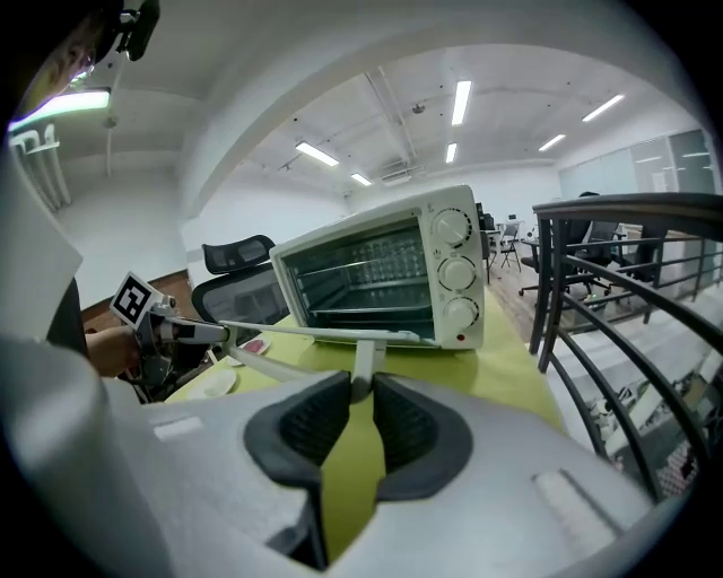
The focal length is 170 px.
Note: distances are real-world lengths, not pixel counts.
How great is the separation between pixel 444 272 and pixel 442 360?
16.7cm

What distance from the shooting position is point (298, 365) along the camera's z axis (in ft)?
1.217

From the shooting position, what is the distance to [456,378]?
9.13 inches

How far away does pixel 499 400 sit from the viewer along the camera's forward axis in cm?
16.8

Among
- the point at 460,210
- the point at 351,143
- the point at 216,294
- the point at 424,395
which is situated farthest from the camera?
the point at 351,143

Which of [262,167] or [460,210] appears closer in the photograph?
[460,210]

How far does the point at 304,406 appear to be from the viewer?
0.067 m

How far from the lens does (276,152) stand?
2.643m

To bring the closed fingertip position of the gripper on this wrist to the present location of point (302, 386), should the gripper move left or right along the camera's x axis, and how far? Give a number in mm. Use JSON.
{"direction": "left", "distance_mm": 25}

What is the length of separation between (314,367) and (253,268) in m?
0.630

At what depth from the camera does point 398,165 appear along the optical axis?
4.830 meters

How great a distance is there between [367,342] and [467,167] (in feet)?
21.897

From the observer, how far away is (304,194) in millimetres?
4139

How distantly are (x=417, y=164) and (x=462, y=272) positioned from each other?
627.9 centimetres

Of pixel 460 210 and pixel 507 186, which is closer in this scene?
pixel 460 210

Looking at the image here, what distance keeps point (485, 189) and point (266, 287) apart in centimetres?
644.1

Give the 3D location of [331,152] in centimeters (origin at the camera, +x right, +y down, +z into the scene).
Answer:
(-72.6, -321.3, 343.3)

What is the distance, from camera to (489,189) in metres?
4.202

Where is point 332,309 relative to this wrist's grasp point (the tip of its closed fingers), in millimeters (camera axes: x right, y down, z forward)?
(-66, 6, 310)

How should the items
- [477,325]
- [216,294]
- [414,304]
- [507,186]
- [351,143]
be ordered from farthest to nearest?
[507,186] → [351,143] → [216,294] → [414,304] → [477,325]

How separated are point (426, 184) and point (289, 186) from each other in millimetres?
4355

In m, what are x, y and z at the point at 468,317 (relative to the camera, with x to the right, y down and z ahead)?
(0.158, 0.047, 0.226)

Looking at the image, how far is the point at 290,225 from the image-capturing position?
147.66 inches

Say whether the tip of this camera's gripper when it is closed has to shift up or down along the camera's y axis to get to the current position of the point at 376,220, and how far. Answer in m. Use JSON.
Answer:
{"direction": "up", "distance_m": 0.154}

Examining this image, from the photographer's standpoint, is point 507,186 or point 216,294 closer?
point 216,294

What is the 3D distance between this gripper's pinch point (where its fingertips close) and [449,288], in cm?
19.2

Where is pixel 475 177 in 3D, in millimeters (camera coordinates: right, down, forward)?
(3654, -3511, 4322)
